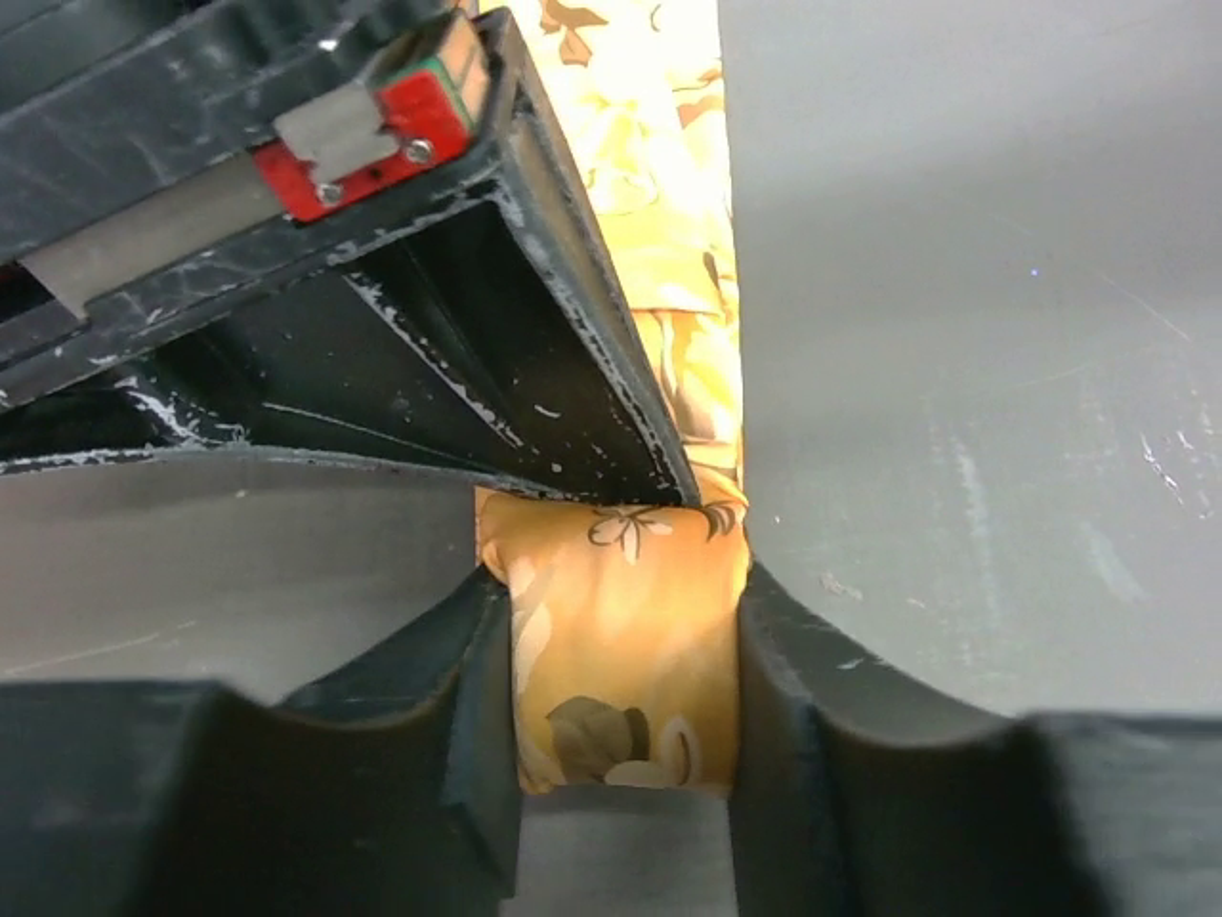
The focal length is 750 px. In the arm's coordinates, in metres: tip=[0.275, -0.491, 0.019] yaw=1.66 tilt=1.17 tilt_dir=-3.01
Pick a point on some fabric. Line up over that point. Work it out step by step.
Fabric: at (625, 591)
Where the gripper would land: (625, 555)
Offset right in the image ≈ 0.003 m
Offset up in the image ≈ -0.011 m
Image right, in the arm's axes = (cos(yaw), sin(yaw)) = (cos(1.66), sin(1.66)) = (-0.089, 0.996)
Image up, in the arm's axes = (-sin(yaw), cos(yaw)) = (-0.996, -0.089)
Move = offset right × image right + offset up × image up = 0.003 × (-0.089, 0.996) + (-0.011) × (-0.996, -0.089) = (0.011, 0.004) m
New position = tip + move = (0.275, -0.491) + (0.011, 0.004) = (0.286, -0.487) m
Length of the move = √(0.011² + 0.004²) = 0.012 m
Lined up already (within 0.02 m)? 0.012 < 0.02, so yes
